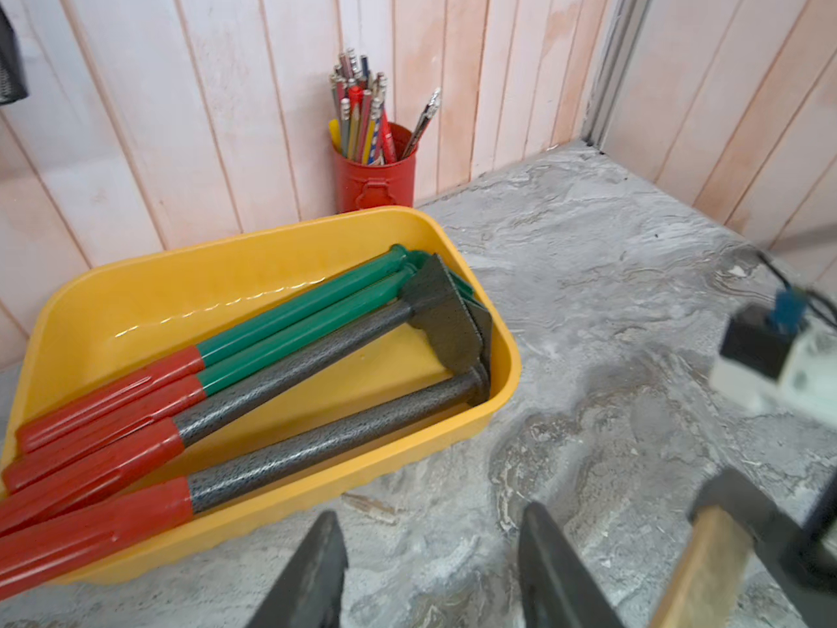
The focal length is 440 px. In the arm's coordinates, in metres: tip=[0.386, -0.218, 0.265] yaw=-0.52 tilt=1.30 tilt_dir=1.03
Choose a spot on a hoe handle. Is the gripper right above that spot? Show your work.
Hoe handle: at (697, 579)
Spot straight below the gripper: below the image
Offset right in the image: about 0.153 m
Offset up in the image: about 0.032 m
Image right, in the arm's axes = (cos(yaw), sin(yaw)) = (cos(-0.52), sin(-0.52)) = (0.868, -0.497)
Image up, in the arm's axes = (-sin(yaw), cos(yaw)) = (0.497, 0.868)
Move = offset right * image right + offset up * image up = 0.153 * (0.868, -0.497) + 0.032 * (0.497, 0.868) = (0.149, -0.048) m
New position = tip + move = (0.386, -0.218) + (0.149, -0.048) = (0.535, -0.266) m
Distance to move = sqrt(0.149^2 + (-0.048)^2) = 0.157 m
Lined up (within 0.02 m)? 0.157 >= 0.02, so no
